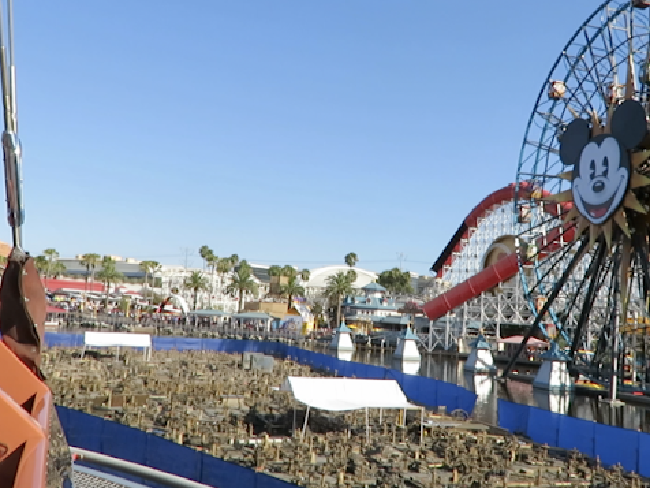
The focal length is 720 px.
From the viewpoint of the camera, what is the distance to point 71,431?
1407cm

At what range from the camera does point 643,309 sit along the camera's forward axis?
30187mm

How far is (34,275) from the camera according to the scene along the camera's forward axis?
2954mm

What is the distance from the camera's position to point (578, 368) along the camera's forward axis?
107ft

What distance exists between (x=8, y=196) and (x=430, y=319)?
165ft

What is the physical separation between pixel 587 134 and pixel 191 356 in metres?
22.7

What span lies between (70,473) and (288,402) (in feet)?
70.0

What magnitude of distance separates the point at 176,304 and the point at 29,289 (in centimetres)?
7452

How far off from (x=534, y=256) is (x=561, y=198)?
4261 mm

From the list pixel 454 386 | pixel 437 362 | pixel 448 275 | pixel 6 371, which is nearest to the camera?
pixel 6 371

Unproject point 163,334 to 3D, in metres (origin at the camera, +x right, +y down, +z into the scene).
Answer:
(-12.68, 7.09, 57.01)

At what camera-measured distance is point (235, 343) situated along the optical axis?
4302cm

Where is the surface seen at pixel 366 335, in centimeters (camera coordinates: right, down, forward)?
(377, 824, 6426)

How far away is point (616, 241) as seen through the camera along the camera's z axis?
99.6ft

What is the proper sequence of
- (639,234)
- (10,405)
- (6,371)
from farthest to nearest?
(639,234)
(6,371)
(10,405)

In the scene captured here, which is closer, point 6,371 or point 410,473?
point 6,371

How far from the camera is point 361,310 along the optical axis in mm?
76526

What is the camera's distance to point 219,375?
3073cm

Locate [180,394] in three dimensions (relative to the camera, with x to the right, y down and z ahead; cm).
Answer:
(-485, 507, 2446)

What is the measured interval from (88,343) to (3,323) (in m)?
31.3

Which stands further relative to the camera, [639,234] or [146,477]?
[639,234]

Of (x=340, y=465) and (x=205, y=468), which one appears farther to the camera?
(x=340, y=465)

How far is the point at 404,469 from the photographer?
618 inches
